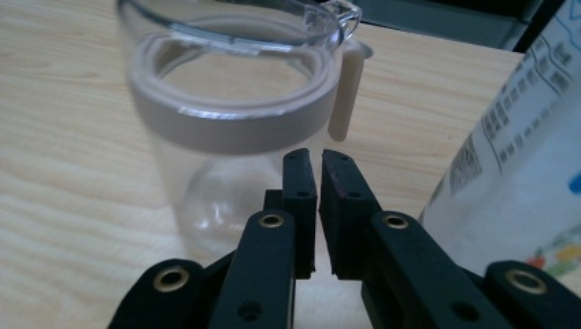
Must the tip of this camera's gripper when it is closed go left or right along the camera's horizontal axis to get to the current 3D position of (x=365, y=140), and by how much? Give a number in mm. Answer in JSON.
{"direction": "right", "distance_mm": 48}

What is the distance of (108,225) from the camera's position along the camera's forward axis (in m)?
0.160

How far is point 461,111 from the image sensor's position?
266 mm

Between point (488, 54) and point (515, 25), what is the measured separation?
48.47 inches

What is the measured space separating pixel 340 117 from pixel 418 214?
0.081 m

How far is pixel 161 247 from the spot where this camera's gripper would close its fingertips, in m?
0.094

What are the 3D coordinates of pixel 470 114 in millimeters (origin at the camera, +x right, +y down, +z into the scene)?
(162, -45, 265)

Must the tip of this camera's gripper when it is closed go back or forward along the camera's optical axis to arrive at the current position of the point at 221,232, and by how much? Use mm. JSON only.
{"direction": "forward", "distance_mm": 50}

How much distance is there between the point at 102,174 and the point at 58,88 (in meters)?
0.115

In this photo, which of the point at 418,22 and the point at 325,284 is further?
the point at 418,22

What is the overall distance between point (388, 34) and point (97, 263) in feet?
1.246

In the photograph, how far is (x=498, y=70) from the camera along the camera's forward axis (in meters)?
0.330

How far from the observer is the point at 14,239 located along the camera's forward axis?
15.1cm

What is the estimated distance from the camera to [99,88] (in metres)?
0.246

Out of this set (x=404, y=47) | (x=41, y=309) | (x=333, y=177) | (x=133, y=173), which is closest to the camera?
(x=333, y=177)

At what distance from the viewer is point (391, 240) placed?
0.064 m

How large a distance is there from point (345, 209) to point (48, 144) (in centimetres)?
21.6

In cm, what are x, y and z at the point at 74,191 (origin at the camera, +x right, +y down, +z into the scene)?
(-12.7, 1.6, 17.4)

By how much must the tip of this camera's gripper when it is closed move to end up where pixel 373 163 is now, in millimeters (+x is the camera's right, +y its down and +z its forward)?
(50, -7, 98)

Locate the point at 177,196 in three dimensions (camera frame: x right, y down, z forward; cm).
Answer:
(-6.6, 1.9, 17.6)

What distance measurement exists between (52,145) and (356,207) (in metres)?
0.214

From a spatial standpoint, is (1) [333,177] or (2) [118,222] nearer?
(1) [333,177]

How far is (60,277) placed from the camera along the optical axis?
0.140 meters

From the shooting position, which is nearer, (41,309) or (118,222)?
(41,309)

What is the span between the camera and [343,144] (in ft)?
0.727

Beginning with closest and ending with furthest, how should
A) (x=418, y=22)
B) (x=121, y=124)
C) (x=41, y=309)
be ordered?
(x=41, y=309) < (x=121, y=124) < (x=418, y=22)

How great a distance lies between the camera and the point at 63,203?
168 millimetres
